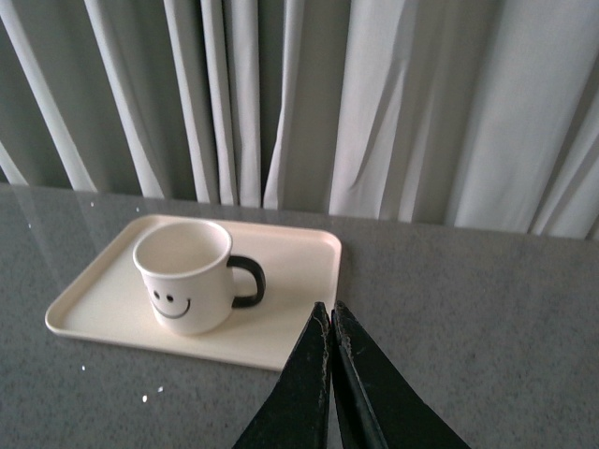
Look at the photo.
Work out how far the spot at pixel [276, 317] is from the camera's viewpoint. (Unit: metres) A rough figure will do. 0.41 m
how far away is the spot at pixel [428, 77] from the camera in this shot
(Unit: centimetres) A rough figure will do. 44 cm
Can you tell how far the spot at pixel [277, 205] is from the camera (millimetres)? 594 mm
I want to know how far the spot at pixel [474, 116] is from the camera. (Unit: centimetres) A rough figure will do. 47 cm
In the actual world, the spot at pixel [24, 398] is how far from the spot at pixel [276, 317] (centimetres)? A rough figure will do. 24 cm
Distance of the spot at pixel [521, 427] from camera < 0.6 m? Yes
